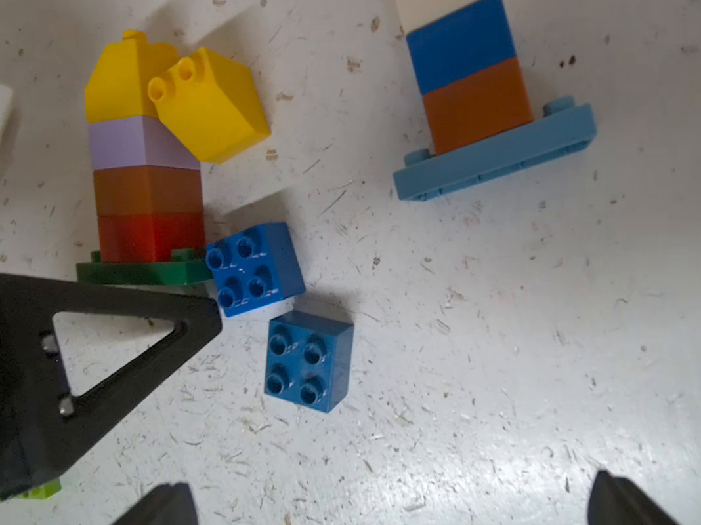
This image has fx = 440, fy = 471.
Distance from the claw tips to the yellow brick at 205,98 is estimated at 16cm.
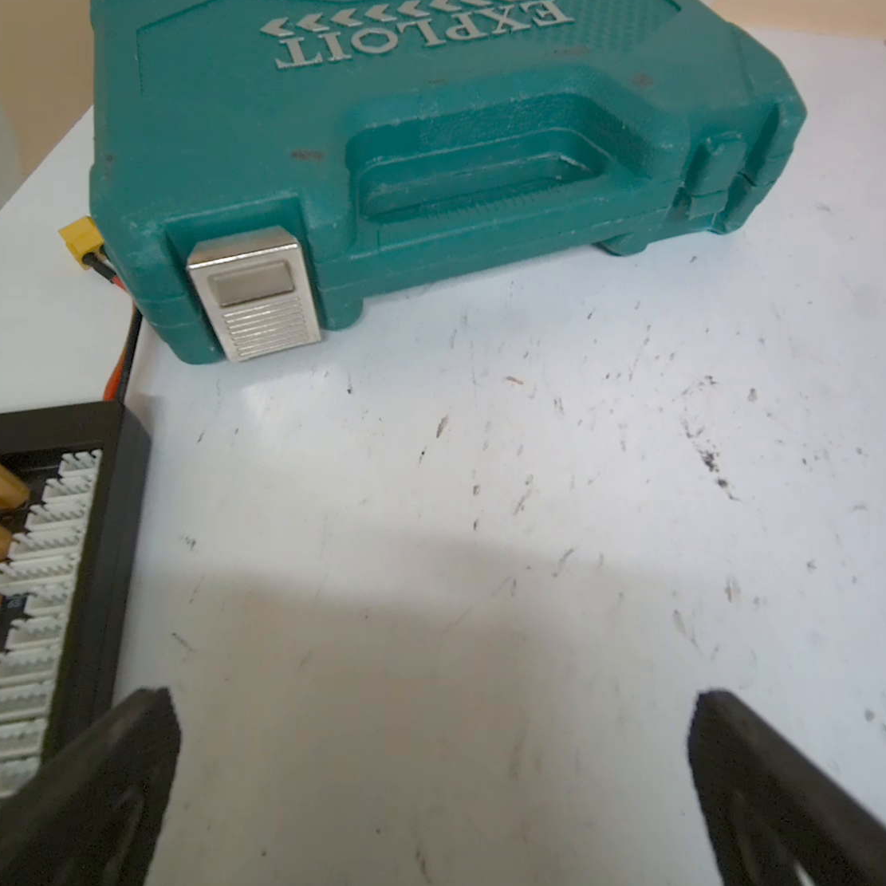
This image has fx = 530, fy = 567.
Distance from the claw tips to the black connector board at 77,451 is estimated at 12cm.
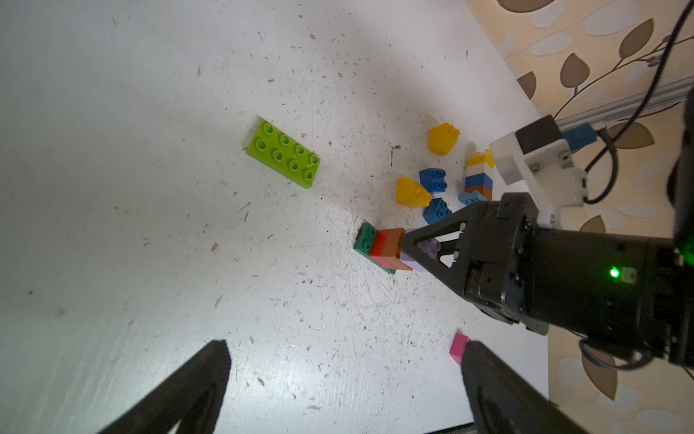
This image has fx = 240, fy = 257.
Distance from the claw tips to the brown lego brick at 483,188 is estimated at 38cm.
